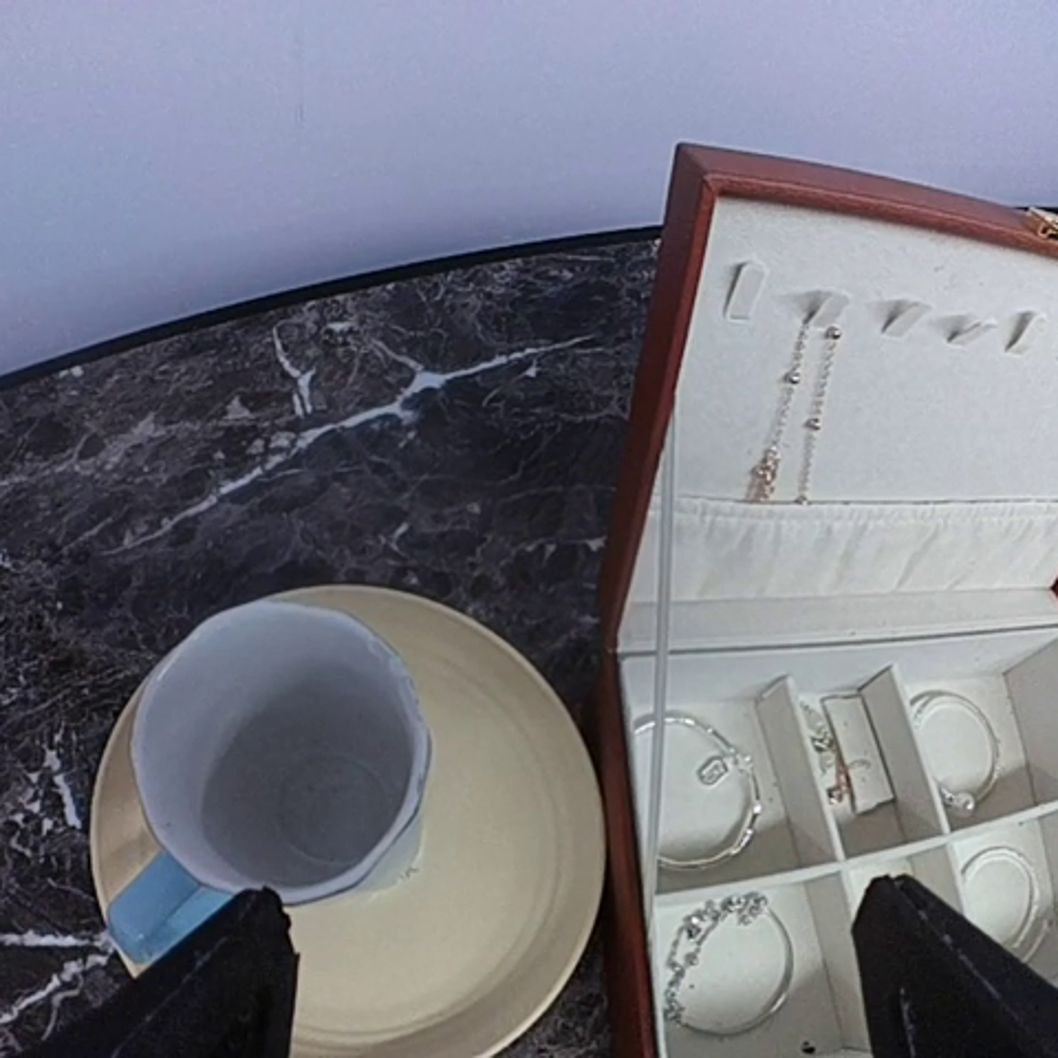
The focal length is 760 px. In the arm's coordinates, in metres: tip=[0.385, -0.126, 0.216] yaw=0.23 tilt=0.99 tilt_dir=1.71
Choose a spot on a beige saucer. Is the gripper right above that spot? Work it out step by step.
Beige saucer: at (439, 964)
Where the gripper would land: (500, 952)
Offset right in the image ~ -0.023 m
Offset up in the image ~ -0.006 m
Image right, in the arm's axes = (cos(yaw), sin(yaw)) = (cos(0.23), sin(0.23)) = (0.974, 0.228)
Image up, in the arm's axes = (-sin(yaw), cos(yaw)) = (-0.228, 0.974)
Move = offset right * image right + offset up * image up = -0.023 * (0.974, 0.228) + (-0.006) * (-0.228, 0.974) = (-0.021, -0.011) m
Goal = tip + move = (0.385, -0.126) + (-0.021, -0.011) = (0.364, -0.137) m
Distance to move = sqrt((-0.021)**2 + (-0.011)**2) = 0.024 m
Lined up (within 0.02 m)? 0.024 >= 0.02, so no
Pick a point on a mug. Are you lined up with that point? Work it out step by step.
Mug: at (278, 739)
Where the gripper would land: (500, 952)
Offset right in the image ~ -0.083 m
Offset up in the image ~ 0.069 m
Image right, in the arm's axes = (cos(yaw), sin(yaw)) = (cos(0.23), sin(0.23)) = (0.974, 0.228)
Image up, in the arm's axes = (-sin(yaw), cos(yaw)) = (-0.228, 0.974)
Move = offset right * image right + offset up * image up = -0.083 * (0.974, 0.228) + 0.069 * (-0.228, 0.974) = (-0.097, 0.048) m
Goal = tip + move = (0.385, -0.126) + (-0.097, 0.048) = (0.288, -0.078) m
Distance to move = sqrt((-0.097)**2 + 0.048**2) = 0.108 m
Lined up (within 0.02 m)? 0.108 >= 0.02, so no
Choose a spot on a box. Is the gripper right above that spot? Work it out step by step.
Box: at (920, 402)
Where the gripper would land: (500, 952)
Offset right in the image ~ 0.123 m
Offset up in the image ~ 0.154 m
Image right, in the arm's axes = (cos(yaw), sin(yaw)) = (cos(0.23), sin(0.23)) = (0.974, 0.228)
Image up, in the arm's axes = (-sin(yaw), cos(yaw)) = (-0.228, 0.974)
Move = offset right * image right + offset up * image up = 0.123 * (0.974, 0.228) + 0.154 * (-0.228, 0.974) = (0.085, 0.178) m
Goal = tip + move = (0.385, -0.126) + (0.085, 0.178) = (0.470, 0.052) m
Distance to move = sqrt(0.085**2 + 0.178**2) = 0.197 m
Lined up (within 0.02 m)? 0.197 >= 0.02, so no
